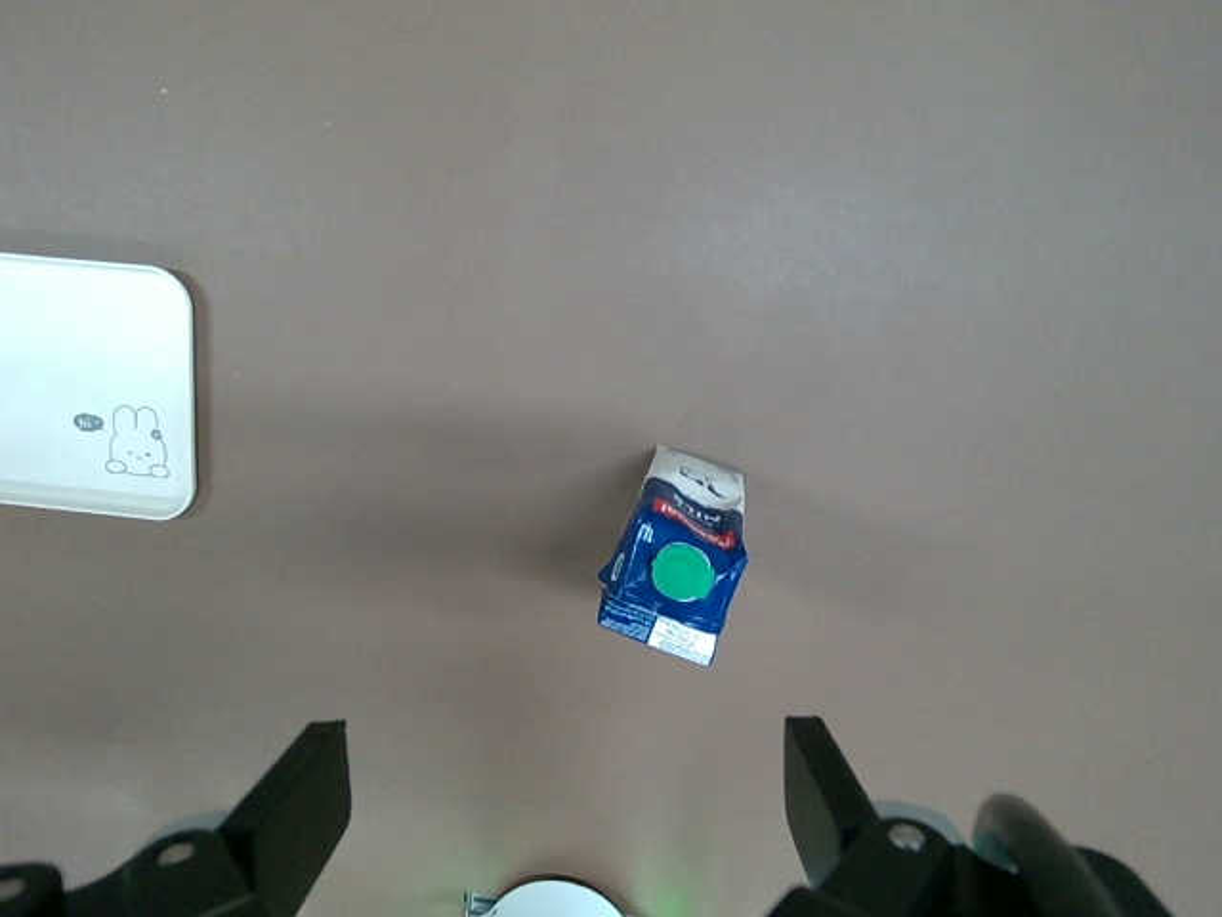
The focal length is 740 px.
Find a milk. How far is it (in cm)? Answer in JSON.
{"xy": [673, 564], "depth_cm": 41.8}
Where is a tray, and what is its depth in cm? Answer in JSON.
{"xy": [88, 390], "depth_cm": 64.2}
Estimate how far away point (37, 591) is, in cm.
69.1
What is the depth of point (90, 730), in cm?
71.5
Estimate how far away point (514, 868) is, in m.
0.703
